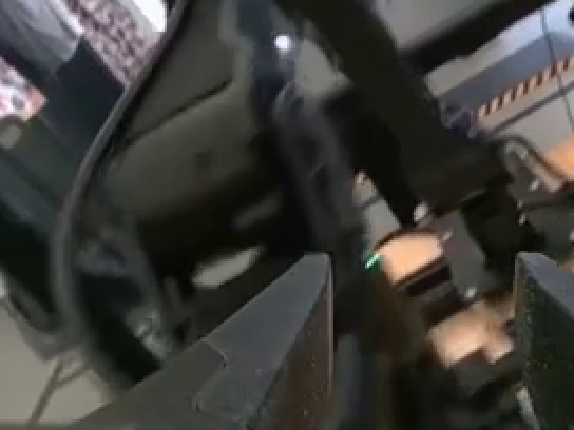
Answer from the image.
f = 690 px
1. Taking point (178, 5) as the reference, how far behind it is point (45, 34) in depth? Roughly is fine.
Approximately 4693 millimeters.
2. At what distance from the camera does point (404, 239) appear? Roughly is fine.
I'd estimate 797 millimeters.
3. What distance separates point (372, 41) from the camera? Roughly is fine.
That's 484 millimeters.
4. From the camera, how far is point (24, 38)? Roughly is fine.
That's 4881 millimeters.
